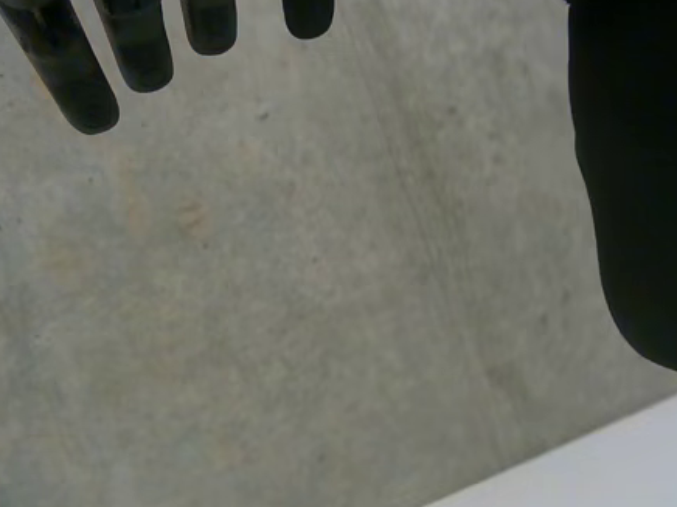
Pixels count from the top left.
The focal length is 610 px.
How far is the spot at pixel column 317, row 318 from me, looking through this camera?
68.4 centimetres.
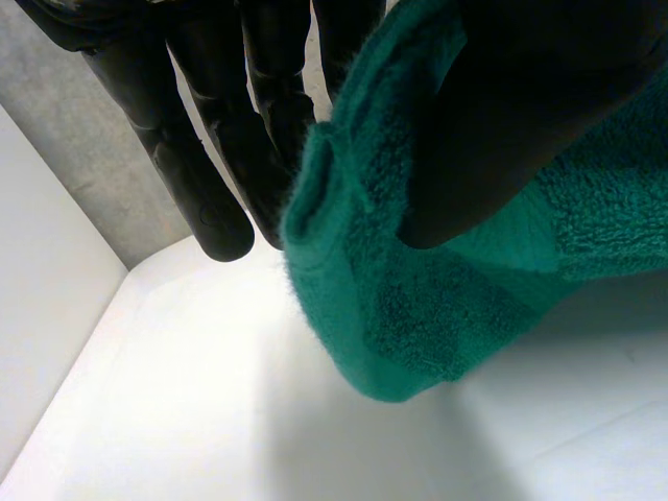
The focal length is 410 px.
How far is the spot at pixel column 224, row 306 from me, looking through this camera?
43.2 centimetres.
